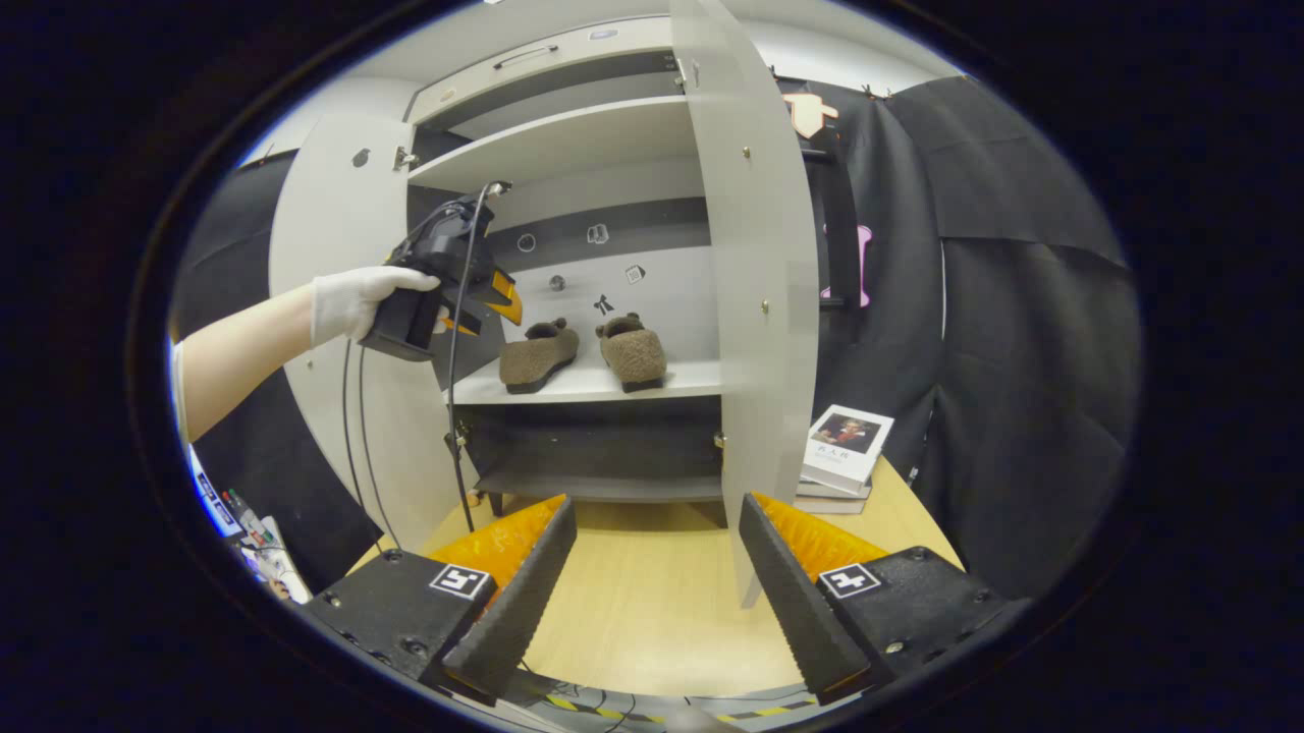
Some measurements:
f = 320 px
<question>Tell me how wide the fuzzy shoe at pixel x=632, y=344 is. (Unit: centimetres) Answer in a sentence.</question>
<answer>To fit around the fuzzy shoe at pixel x=632, y=344, the fingers should spread 7.2 centimetres.</answer>
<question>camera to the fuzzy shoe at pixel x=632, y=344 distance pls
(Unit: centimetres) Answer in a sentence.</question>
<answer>The z-distance from the camera to the fuzzy shoe at pixel x=632, y=344 is 39.5 centimetres.</answer>
